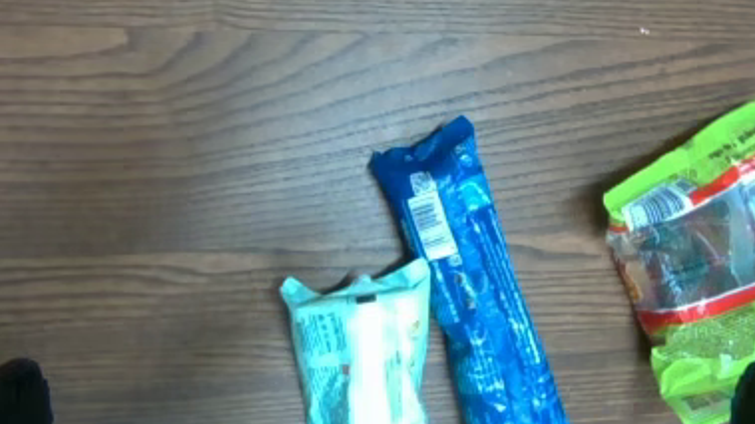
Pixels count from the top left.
Is the blue packet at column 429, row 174 positioned less than 4.3 in from the arm's fingertips?
(1) No
(2) Yes
-> (1)
